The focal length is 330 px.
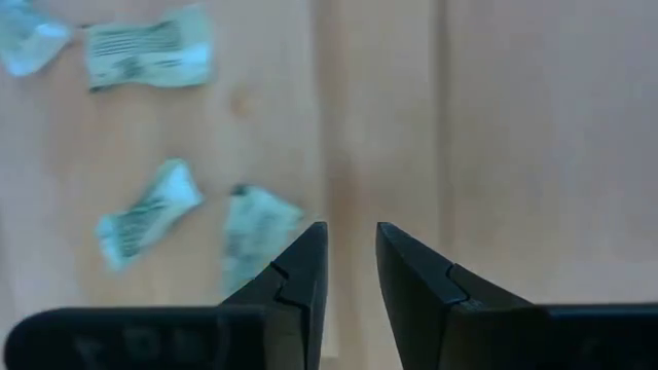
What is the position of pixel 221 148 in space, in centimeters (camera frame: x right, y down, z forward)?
(-4.3, -1.5, 13.8)

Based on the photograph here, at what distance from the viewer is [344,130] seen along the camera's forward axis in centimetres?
12.6

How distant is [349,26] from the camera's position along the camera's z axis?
4.75 inches

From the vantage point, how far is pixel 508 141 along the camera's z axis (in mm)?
114

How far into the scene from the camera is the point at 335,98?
4.93 inches

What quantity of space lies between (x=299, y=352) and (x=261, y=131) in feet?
0.318

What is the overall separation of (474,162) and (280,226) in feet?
0.247

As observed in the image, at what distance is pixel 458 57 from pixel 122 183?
0.149m

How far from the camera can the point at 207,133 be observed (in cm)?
13.9

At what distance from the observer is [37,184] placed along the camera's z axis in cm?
16.4

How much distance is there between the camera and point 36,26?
145 mm

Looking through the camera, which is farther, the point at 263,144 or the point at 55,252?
the point at 55,252

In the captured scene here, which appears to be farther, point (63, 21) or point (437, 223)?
point (63, 21)

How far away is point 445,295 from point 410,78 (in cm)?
8.0

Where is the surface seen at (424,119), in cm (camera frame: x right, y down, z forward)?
(3.5, -2.3, 11.9)

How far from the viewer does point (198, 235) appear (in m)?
0.146

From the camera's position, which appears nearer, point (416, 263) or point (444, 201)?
point (416, 263)

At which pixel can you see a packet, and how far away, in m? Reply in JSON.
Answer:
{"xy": [253, 231], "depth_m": 0.132}
